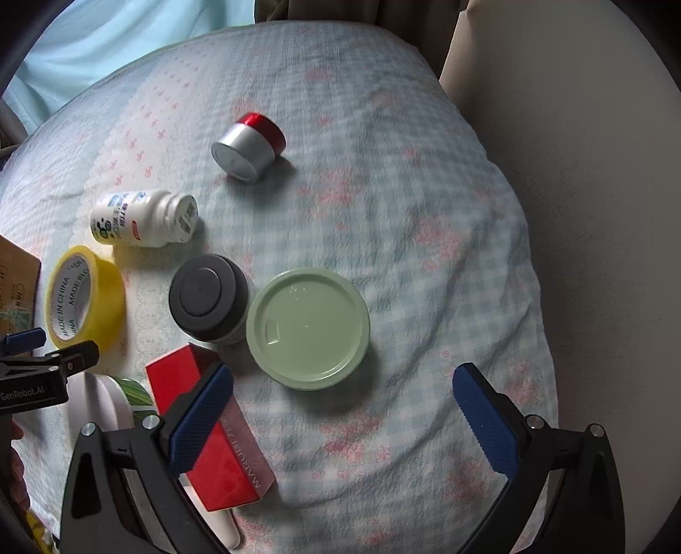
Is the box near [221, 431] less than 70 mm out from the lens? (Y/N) N
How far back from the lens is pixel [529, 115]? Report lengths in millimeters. 281 mm from the camera.
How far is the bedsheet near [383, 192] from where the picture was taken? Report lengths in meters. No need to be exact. Its depth is about 0.21 m.
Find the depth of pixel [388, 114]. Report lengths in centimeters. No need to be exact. Roughly 24 cm.
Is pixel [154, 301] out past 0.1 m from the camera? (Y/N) Y
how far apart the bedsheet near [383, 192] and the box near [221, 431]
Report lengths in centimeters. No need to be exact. Looks like 21 cm.
